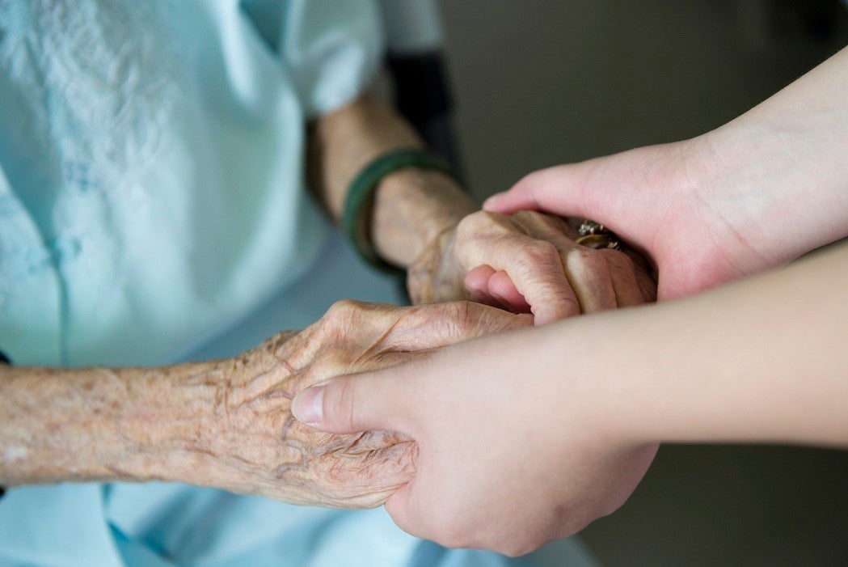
| the green bangle bracelet at 366,196 camera depth | 63.1 cm |
| point 689,243 distance to camera | 48.5 cm |
| point 542,310 distance from lens | 46.0 cm |
| camera-to-point 57,141 distance | 55.1 cm |
| distance from camera to point 540,295 | 46.7 cm |
